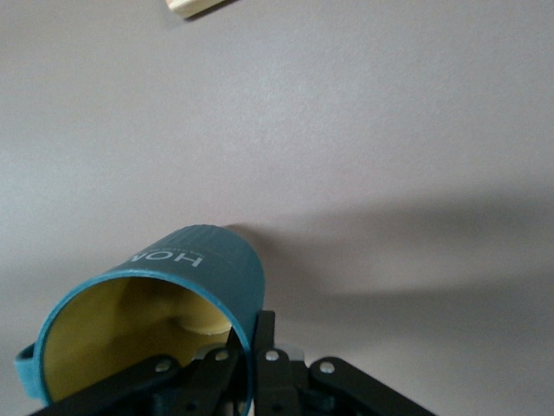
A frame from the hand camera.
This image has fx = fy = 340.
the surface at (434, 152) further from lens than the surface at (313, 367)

yes

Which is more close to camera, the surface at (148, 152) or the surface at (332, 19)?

the surface at (332, 19)

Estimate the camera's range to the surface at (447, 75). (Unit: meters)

0.189 m

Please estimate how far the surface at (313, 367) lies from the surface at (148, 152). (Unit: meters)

0.197 m

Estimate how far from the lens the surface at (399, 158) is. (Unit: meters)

0.202 m

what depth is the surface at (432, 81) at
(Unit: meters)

0.192 m

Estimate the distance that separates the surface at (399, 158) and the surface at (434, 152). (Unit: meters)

0.020 m

